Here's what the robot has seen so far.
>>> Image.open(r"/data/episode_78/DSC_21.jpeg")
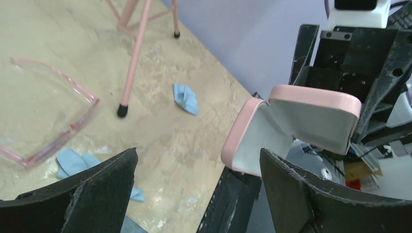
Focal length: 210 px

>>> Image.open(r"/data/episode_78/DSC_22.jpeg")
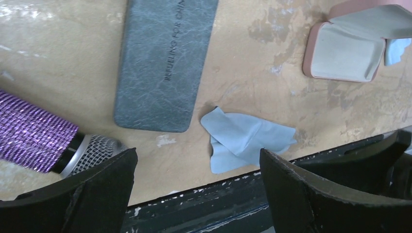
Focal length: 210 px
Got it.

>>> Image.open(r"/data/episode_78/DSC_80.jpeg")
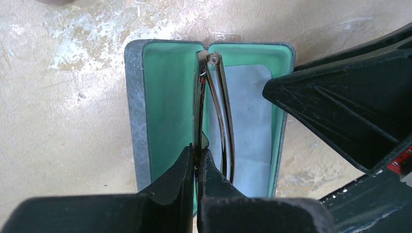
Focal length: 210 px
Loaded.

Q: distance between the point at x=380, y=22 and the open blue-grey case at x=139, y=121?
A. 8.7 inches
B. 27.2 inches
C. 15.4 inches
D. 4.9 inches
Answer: A. 8.7 inches
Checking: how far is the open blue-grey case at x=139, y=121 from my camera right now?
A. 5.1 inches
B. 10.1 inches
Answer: A. 5.1 inches
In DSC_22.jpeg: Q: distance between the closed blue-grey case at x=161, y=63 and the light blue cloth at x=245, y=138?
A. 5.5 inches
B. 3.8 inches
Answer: A. 5.5 inches
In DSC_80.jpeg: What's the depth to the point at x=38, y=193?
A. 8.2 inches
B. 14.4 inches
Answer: A. 8.2 inches
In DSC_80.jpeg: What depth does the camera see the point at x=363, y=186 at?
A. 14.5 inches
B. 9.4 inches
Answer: B. 9.4 inches
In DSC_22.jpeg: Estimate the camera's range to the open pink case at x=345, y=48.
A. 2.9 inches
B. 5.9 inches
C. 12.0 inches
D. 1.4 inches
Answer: C. 12.0 inches
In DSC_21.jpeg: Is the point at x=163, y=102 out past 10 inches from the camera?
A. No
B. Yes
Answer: B. Yes
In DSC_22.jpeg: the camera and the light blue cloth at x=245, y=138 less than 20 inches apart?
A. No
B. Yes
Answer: B. Yes
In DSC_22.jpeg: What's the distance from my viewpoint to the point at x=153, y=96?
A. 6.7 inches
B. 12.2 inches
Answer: A. 6.7 inches
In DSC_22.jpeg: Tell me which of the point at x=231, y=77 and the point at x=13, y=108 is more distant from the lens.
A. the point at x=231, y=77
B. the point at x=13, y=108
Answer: A. the point at x=231, y=77
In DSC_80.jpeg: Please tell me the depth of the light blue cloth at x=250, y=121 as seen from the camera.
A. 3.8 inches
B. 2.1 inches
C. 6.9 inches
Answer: C. 6.9 inches
